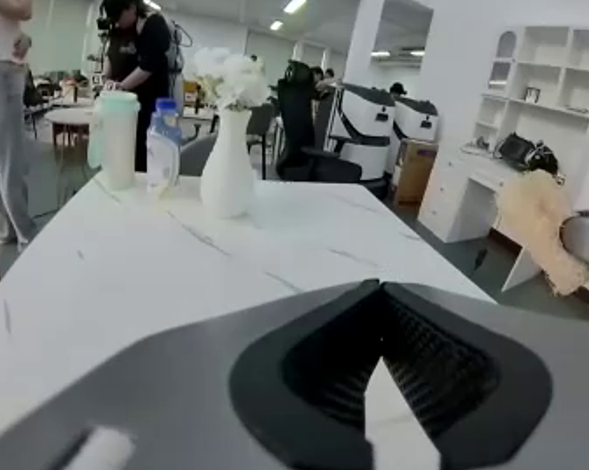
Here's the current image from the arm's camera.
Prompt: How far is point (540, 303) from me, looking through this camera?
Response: approx. 140 cm

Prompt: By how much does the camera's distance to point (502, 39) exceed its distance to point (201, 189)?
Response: approx. 86 cm

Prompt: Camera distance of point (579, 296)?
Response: approx. 136 cm

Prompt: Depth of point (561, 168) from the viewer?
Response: approx. 129 cm

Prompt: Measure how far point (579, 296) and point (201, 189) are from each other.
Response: approx. 253 cm

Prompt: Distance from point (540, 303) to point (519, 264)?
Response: approx. 36 cm

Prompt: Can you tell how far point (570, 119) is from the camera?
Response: approx. 113 cm

